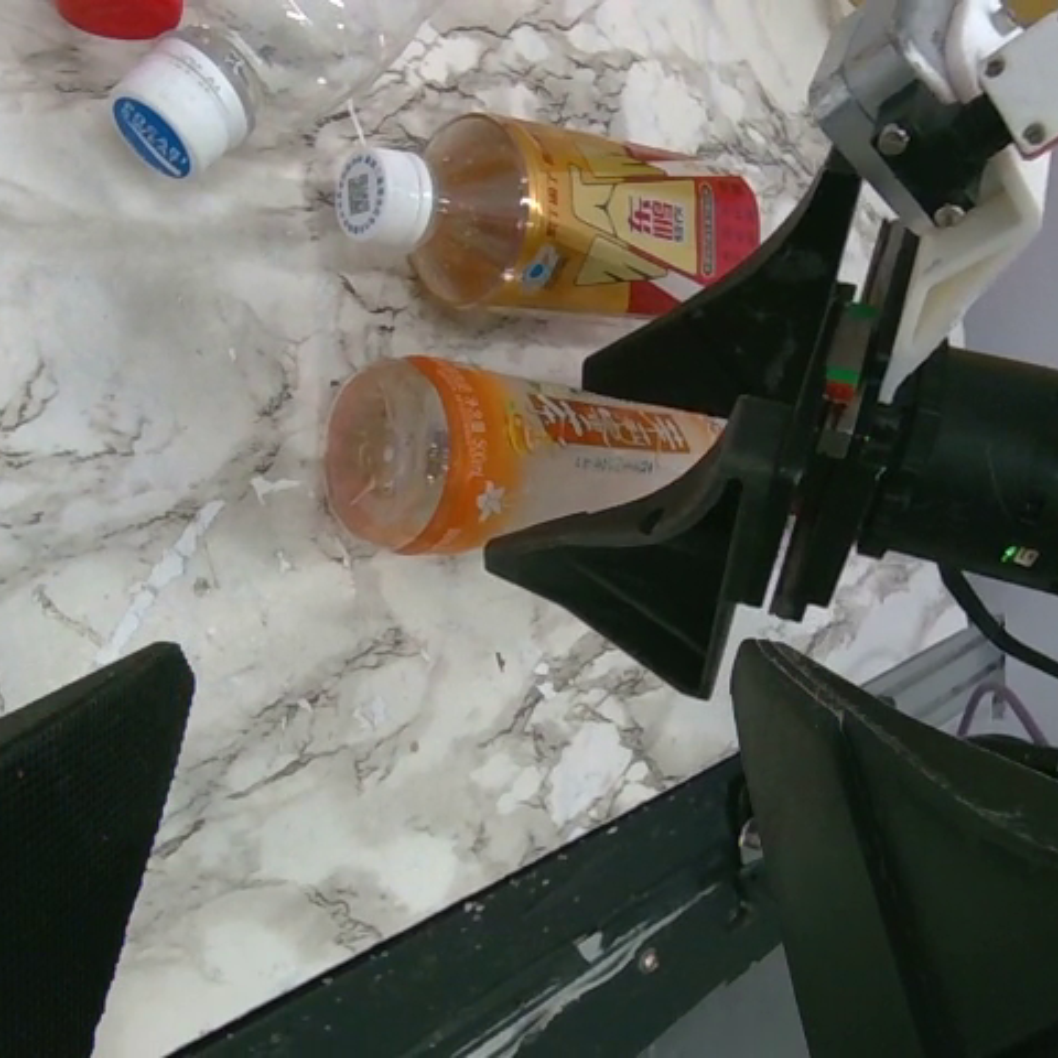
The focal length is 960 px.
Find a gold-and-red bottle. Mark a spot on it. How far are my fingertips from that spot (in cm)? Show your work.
Where the fingertips would meet: pixel (457, 660), depth ≈ 14.9 cm
Gold-and-red bottle: pixel (598, 212), depth ≈ 32.8 cm
Ahead = object depth - fingertip depth = 32.8 - 14.9 = 17.9 cm
Right of the fingertips ≈ 3.9 cm
Down from the fingertips ≈ -13.1 cm
Total distance = sqrt(ahead^2 + right^2 + down^2) = sqrt(17.9^2 + 3.9^2 + (-13.1)^2) = 22.5 cm
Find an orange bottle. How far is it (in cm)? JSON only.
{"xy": [488, 452], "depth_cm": 29.8}
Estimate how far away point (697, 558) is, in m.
0.247
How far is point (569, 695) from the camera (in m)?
0.430
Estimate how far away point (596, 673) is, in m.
0.441
